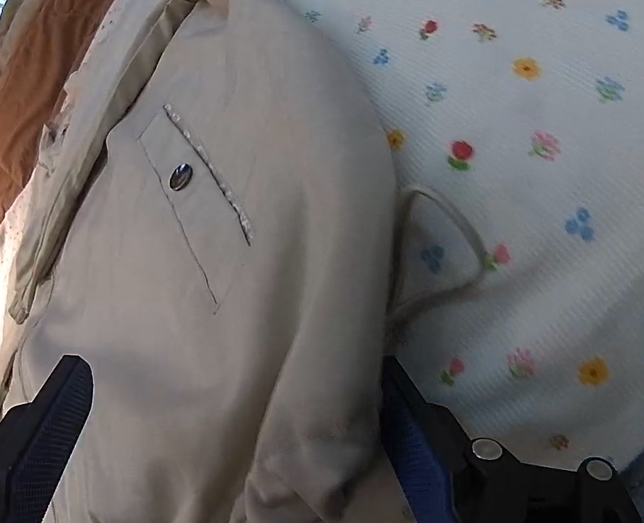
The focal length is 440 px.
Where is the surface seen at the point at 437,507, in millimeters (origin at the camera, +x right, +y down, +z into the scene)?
(25, 47, 75)

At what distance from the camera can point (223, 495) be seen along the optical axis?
0.128m

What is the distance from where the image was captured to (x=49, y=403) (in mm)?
81

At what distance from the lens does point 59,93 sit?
0.850 m

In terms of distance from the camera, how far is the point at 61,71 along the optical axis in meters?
0.829

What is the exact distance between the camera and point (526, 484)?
7.2 centimetres

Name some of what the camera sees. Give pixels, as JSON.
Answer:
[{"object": "jacket", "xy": [198, 264]}]

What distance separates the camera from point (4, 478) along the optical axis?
57mm

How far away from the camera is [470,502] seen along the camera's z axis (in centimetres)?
7.1

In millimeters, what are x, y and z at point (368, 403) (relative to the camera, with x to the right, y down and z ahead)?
(13, 35, 107)

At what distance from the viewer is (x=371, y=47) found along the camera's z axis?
0.189 meters
